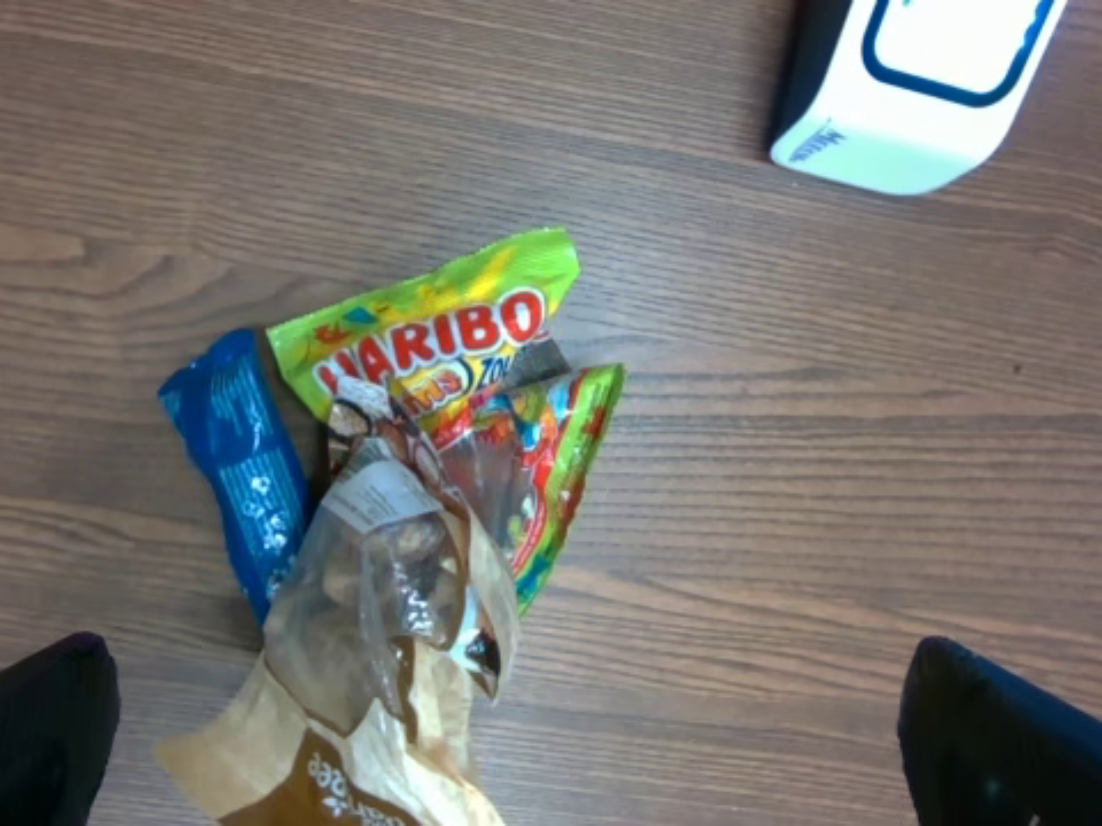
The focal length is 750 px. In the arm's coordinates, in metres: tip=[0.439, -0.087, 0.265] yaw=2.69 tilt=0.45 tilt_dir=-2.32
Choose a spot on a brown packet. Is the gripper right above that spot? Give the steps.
Brown packet: at (396, 616)
Going straight down, the gripper lands at: (427, 488)
Offset right in the picture ≈ -0.012 m
Offset up in the picture ≈ -0.041 m
Picture right, in the arm's axes = (cos(yaw), sin(yaw)) = (cos(2.69), sin(2.69)) = (-0.900, 0.436)
Picture up, in the arm's axes = (-sin(yaw), cos(yaw)) = (-0.436, -0.900)
Move = offset right * picture right + offset up * picture up = -0.012 * (-0.900, 0.436) + (-0.041) * (-0.436, -0.900) = (0.029, 0.032) m
Target = tip + move = (0.439, -0.087) + (0.029, 0.032) = (0.468, -0.055) m
Distance to move = sqrt(0.029^2 + 0.032^2) = 0.043 m
Lined up (within 0.02 m)? 0.043 >= 0.02, so no
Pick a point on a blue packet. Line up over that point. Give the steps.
Blue packet: at (212, 393)
Going straight down, the gripper lands at: (427, 488)
Offset right in the picture ≈ -0.086 m
Offset up in the picture ≈ 0.035 m
Picture right, in the arm's axes = (cos(yaw), sin(yaw)) = (cos(2.69), sin(2.69)) = (-0.900, 0.436)
Picture up, in the arm's axes = (-sin(yaw), cos(yaw)) = (-0.436, -0.900)
Move = offset right * picture right + offset up * picture up = -0.086 * (-0.900, 0.436) + 0.035 * (-0.436, -0.900) = (0.062, -0.069) m
Target = tip + move = (0.439, -0.087) + (0.062, -0.069) = (0.501, -0.156) m
Distance to move = sqrt(0.062^2 + (-0.069)^2) = 0.093 m
Lined up already (within 0.02 m)? 0.093 >= 0.02, so no
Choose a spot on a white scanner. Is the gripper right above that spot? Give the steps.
White scanner: at (912, 67)
Going straight down, the gripper lands at: (427, 488)
Offset right in the picture ≈ 0.202 m
Offset up in the picture ≈ 0.176 m
Picture right, in the arm's axes = (cos(yaw), sin(yaw)) = (cos(2.69), sin(2.69)) = (-0.900, 0.436)
Picture up, in the arm's axes = (-sin(yaw), cos(yaw)) = (-0.436, -0.900)
Move = offset right * picture right + offset up * picture up = 0.202 * (-0.900, 0.436) + 0.176 * (-0.436, -0.900) = (-0.259, -0.070) m
Target = tip + move = (0.439, -0.087) + (-0.259, -0.070) = (0.180, -0.157) m
Distance to move = sqrt((-0.259)^2 + (-0.070)^2) = 0.268 m
Lined up (within 0.02 m)? 0.268 >= 0.02, so no
